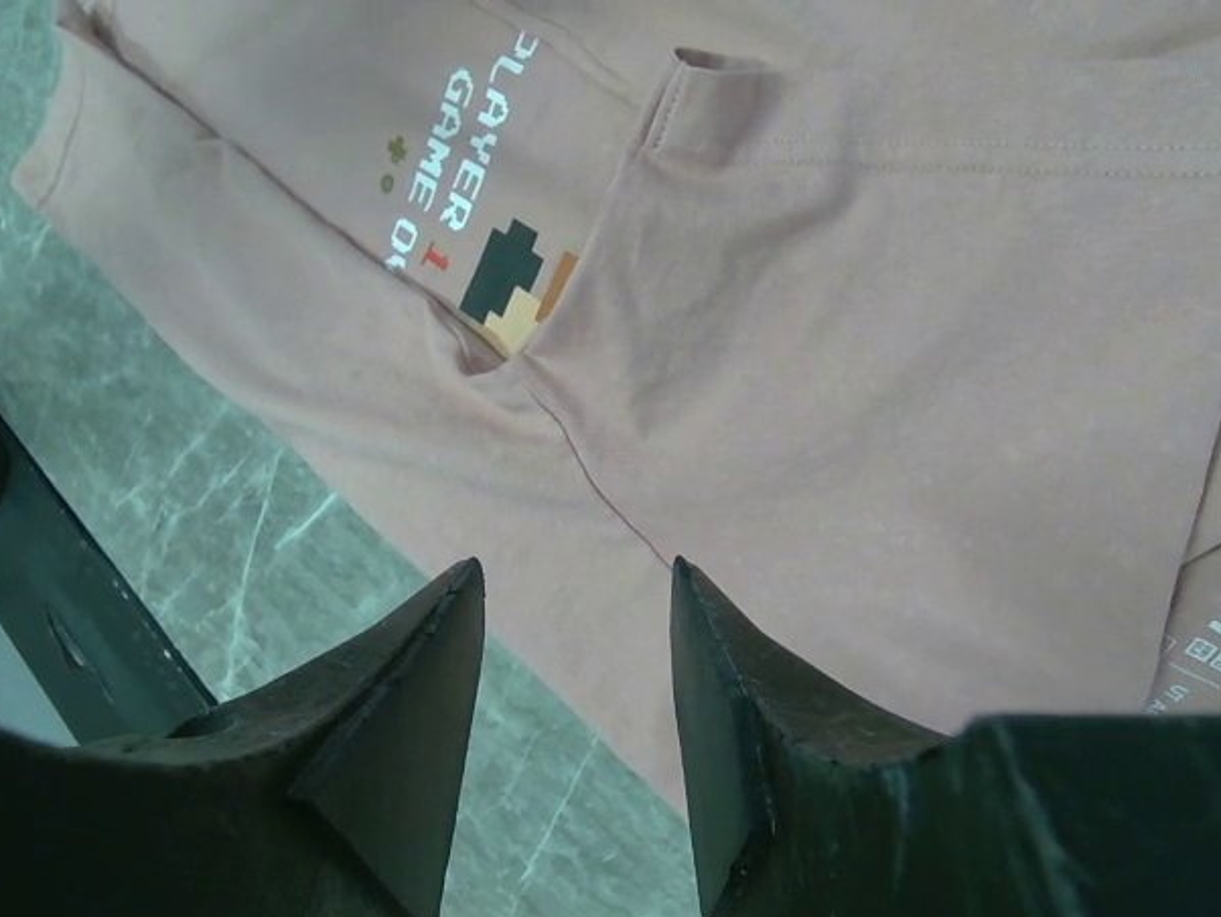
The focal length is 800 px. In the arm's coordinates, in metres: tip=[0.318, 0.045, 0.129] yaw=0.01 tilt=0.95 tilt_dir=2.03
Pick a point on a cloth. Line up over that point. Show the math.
Cloth: pixel (867, 335)
Going straight down, the gripper lands at: (787, 525)
Offset right in the image ≈ 0.025 m
Offset up in the image ≈ 0.056 m
Image right, in the arm's axes = (cos(yaw), sin(yaw)) = (cos(0.01), sin(0.01)) = (1.000, 0.010)
Image up, in the arm's axes = (-sin(yaw), cos(yaw)) = (-0.010, 1.000)
Move = offset right * image right + offset up * image up = 0.025 * (1.000, 0.010) + 0.056 * (-0.010, 1.000) = (0.024, 0.056) m
Target = tip + move = (0.318, 0.045) + (0.024, 0.056) = (0.342, 0.101) m
Distance to move = sqrt(0.024^2 + 0.056^2) = 0.061 m
Lined up before moving (within 0.02 m)? 0.061 >= 0.02, so no
